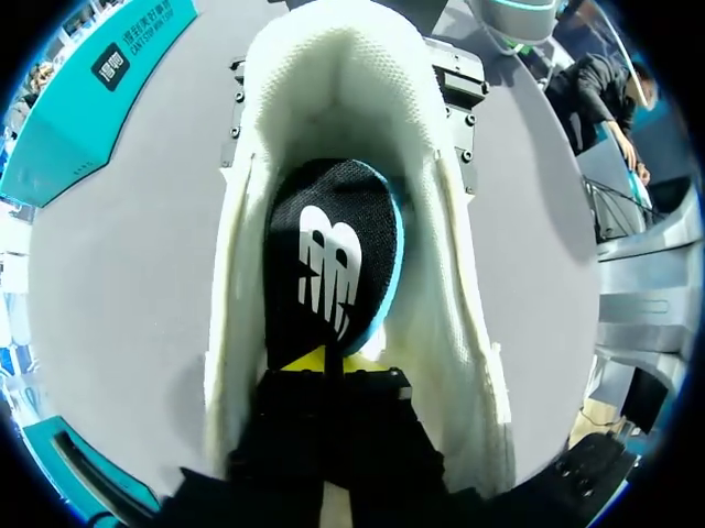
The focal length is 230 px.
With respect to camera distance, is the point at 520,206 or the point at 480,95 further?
the point at 520,206

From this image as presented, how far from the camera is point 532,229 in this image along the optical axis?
6.36 inches

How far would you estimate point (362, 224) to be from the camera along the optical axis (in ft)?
0.291

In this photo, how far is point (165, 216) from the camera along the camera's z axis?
14.0 cm

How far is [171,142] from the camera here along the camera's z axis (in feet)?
0.476

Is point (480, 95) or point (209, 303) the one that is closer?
point (480, 95)

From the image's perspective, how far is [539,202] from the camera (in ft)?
0.543

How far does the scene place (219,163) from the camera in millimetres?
147

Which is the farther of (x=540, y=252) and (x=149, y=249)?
(x=540, y=252)

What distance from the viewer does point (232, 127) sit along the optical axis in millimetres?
93

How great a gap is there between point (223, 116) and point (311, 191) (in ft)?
0.481

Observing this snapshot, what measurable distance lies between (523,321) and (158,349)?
0.992 ft

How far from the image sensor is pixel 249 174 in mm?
59

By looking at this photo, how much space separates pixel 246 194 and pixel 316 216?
3.4cm

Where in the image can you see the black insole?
(331, 264)

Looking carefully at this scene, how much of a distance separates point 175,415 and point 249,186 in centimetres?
19.9

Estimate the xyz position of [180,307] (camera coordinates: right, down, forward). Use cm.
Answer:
(-11.8, 3.2, 13.6)

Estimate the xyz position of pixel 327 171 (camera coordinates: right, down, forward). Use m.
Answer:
(-0.007, -0.037, 0.089)
